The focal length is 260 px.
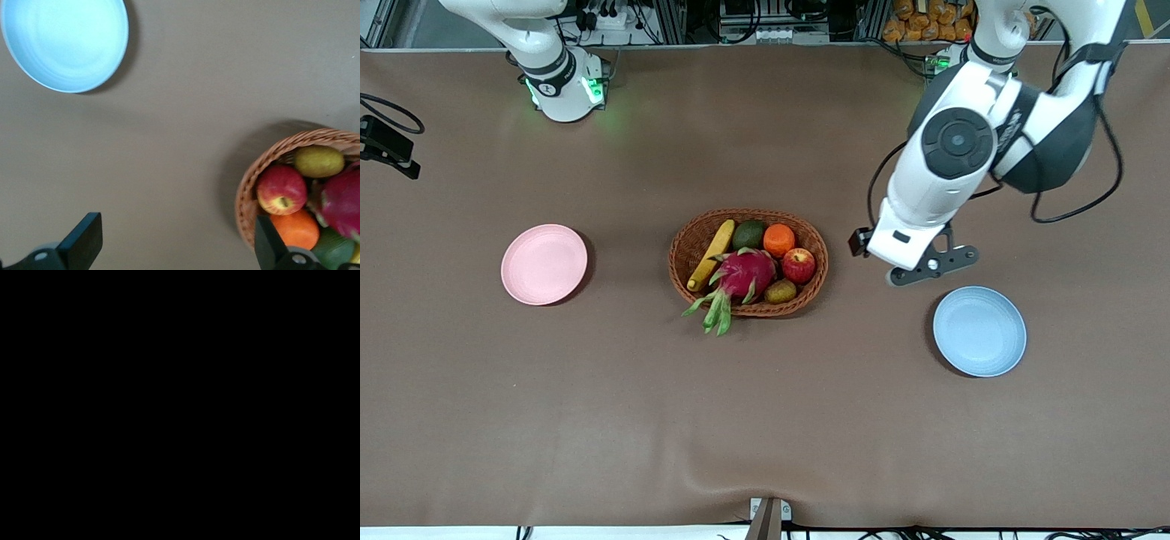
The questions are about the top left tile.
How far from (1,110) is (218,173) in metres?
0.40

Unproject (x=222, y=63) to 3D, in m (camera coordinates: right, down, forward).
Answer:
(0.067, -0.111, 0.400)

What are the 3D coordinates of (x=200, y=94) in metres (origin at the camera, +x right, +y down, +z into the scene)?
(0.034, -0.066, 0.417)

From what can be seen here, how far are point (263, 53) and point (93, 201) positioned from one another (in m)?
0.40

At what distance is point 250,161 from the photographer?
1.423 feet

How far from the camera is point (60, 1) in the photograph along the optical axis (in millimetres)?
404

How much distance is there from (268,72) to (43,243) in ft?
1.76

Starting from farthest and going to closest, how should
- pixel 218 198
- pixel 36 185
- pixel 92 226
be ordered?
pixel 36 185
pixel 218 198
pixel 92 226

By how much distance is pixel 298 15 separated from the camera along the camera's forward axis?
1.200ft

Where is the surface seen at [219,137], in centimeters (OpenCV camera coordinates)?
(6.6, 0.3, 43.1)

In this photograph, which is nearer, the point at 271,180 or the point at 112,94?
the point at 271,180

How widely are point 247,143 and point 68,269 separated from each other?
0.37 meters

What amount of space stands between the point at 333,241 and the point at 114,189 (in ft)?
1.22

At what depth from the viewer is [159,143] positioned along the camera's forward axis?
1.470 ft

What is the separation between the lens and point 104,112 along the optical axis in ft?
1.47

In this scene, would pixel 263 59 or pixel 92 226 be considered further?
pixel 263 59

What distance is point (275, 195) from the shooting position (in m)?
0.36

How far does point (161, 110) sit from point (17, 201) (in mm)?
341

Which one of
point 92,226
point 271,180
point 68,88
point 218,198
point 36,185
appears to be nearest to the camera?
point 92,226

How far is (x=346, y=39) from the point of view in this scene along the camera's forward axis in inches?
14.35

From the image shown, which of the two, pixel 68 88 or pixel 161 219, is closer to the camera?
pixel 68 88

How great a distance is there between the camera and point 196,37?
1.296ft

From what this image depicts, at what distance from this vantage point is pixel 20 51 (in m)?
0.42
